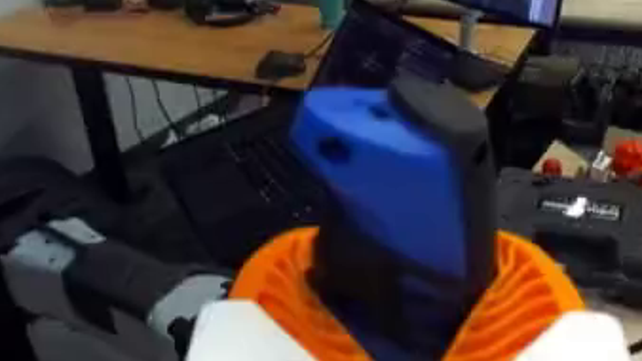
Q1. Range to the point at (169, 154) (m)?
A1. roughly 1.1 metres

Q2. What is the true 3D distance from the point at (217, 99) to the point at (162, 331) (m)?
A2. roughly 2.5 metres

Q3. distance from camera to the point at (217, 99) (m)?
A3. roughly 2.9 metres

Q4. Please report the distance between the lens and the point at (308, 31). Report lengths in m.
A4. roughly 1.8 metres

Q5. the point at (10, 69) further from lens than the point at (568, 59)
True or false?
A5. false

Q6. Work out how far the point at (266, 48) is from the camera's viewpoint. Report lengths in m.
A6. roughly 1.7 metres

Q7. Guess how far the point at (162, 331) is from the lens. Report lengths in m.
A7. roughly 0.5 metres

